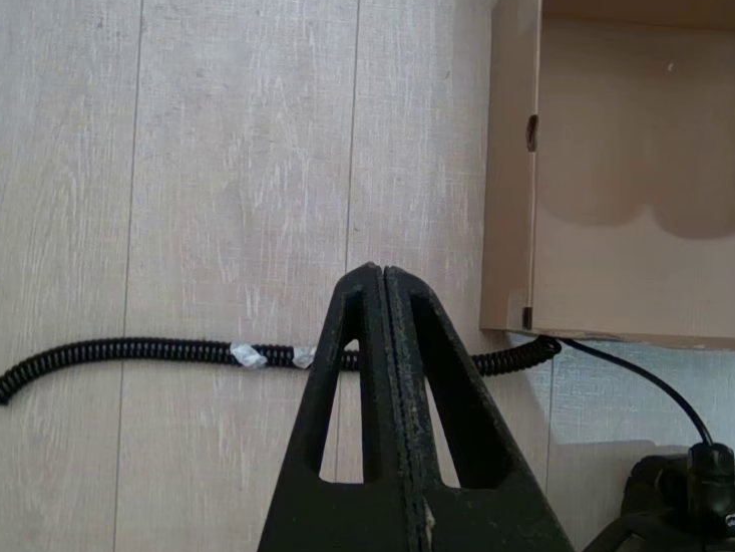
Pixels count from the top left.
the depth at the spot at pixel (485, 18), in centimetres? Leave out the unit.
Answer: 67.7
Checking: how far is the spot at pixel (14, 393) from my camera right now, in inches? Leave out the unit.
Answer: 23.4
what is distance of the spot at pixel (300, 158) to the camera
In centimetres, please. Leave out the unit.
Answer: 64.7
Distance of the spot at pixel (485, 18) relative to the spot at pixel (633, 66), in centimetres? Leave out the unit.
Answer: 15.4
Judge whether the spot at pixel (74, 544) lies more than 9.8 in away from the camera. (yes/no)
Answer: Yes.
